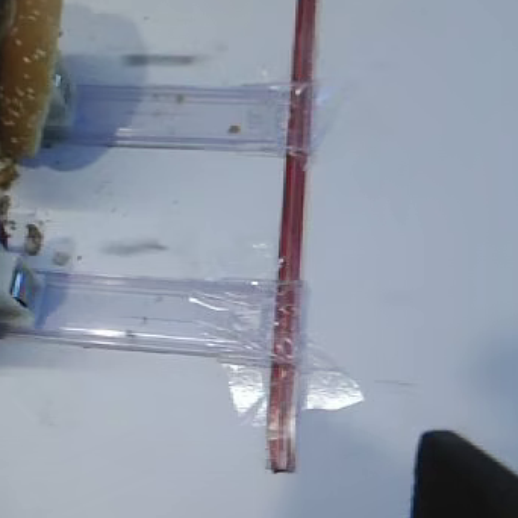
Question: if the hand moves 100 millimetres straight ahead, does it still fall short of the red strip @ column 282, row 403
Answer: yes

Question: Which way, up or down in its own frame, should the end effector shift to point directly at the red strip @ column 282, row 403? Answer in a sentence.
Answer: It's down.

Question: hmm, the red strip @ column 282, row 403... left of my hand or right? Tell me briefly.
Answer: From what I can see, right.

